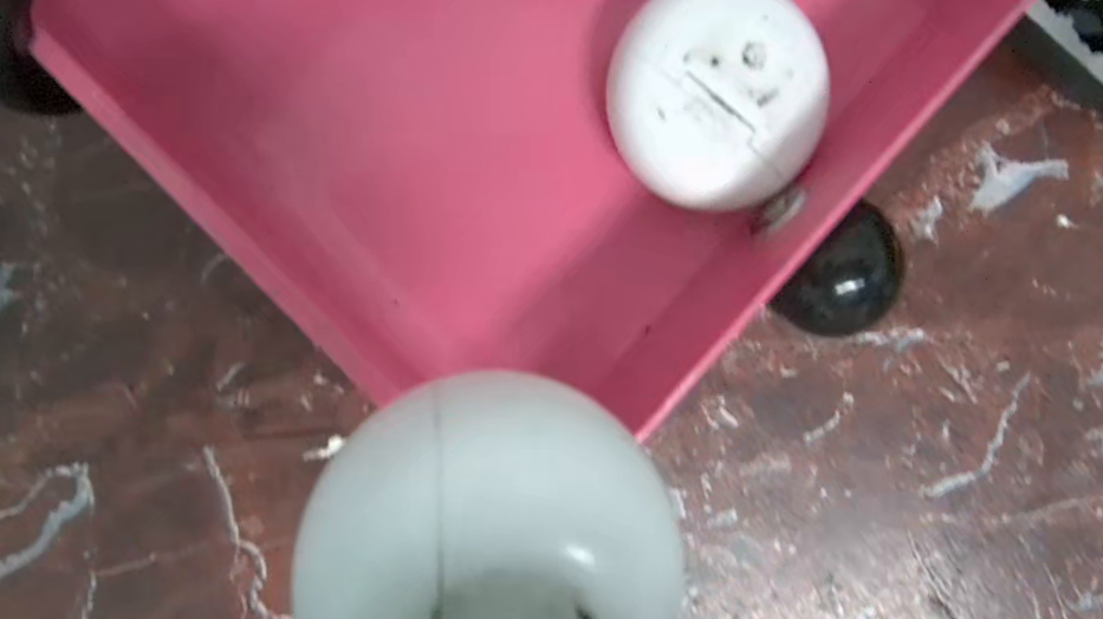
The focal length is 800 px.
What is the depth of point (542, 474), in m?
0.073
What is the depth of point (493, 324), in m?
0.192
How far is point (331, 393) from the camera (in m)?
0.201
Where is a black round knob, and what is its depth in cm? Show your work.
Location: (841, 293)
Opposite edges: (806, 332), (894, 232)
Size in the image = √((894 - 806)² + (332 - 232)²) = 133 px
Real size ≈ 2.7 cm
Depth = focal length · real size / size in the image = 800 · 2.7 / 133 = 16.2 cm
